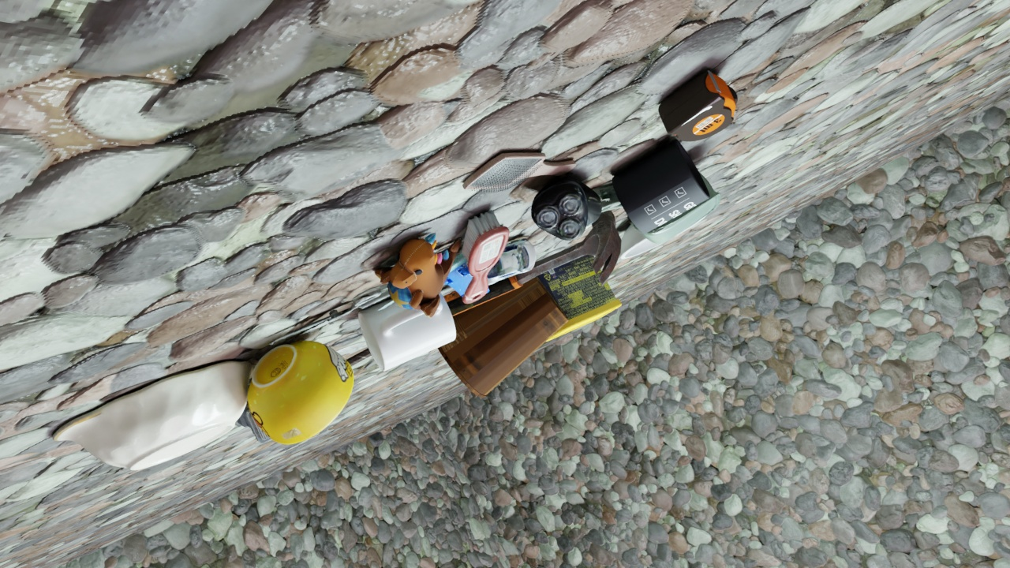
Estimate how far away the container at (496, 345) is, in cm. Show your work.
Edges: (452, 370), (544, 288)
Real size across the line of sight ≈ 18.1 cm
Size in pixels = √((544 - 452)² + (370 - 288)²) = 123 px
Focal length ≈ 720 px
Distance = focal length · real size / size in pixels = 720 · 18.1 / 123 = 106.0 cm
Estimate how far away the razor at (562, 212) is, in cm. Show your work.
Edges: (542, 230), (587, 185)
Real size across the line of sight ≈ 6.2 cm
Size in pixels = √((587 - 542)² + (230 - 185)²) = 64 px
Distance = focal length · real size / size in pixels = 720 · 6.2 / 64 = 69.8 cm
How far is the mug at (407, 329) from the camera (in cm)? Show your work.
Edges: (366, 345), (450, 309)
Real size across the line of sight ≈ 10.4 cm
Size in pixels = √((450 - 366)² + (345 - 309)²) = 91 px
Distance = focal length · real size / size in pixels = 720 · 10.4 / 91 = 82.3 cm
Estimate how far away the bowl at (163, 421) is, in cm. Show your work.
Edges: (62, 441), (247, 361)
Real size across the line of sight ≈ 21.7 cm
Size in pixels = √((247 - 62)² + (441 - 361)²) = 202 px
Distance = focal length · real size / size in pixels = 720 · 21.7 / 202 = 77.3 cm
